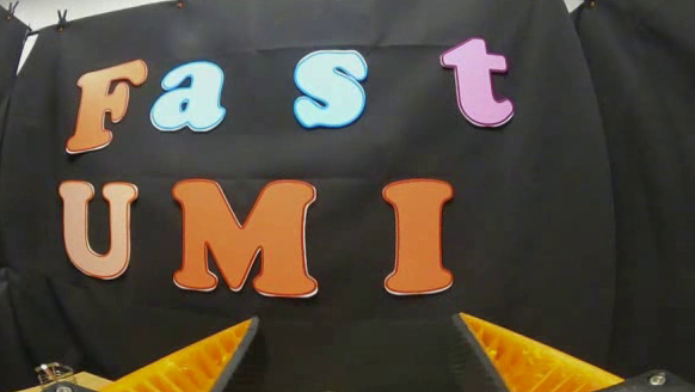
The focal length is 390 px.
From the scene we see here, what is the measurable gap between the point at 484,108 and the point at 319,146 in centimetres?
41.4

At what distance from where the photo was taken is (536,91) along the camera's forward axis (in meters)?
0.872

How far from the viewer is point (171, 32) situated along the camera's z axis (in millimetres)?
862

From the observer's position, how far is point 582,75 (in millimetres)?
862

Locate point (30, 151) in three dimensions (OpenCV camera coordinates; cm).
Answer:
(-88.8, -10.7, 79.4)

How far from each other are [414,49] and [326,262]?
63.0 cm

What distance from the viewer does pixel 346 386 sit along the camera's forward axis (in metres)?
0.807

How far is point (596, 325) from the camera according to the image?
0.782 metres

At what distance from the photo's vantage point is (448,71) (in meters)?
0.886

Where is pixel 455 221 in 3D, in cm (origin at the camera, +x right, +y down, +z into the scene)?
(24.4, 7.0, 84.4)

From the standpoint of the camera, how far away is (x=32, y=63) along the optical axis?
793 millimetres

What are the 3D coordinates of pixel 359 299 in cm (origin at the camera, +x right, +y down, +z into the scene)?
(2.7, 26.4, 83.3)

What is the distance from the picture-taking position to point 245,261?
2.791 feet

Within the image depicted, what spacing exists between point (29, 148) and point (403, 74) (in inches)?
41.66

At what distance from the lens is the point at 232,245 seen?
2.801 feet

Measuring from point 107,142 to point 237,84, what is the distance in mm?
374

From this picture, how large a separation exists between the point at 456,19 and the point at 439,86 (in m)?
0.253

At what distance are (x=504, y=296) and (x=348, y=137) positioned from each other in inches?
21.97
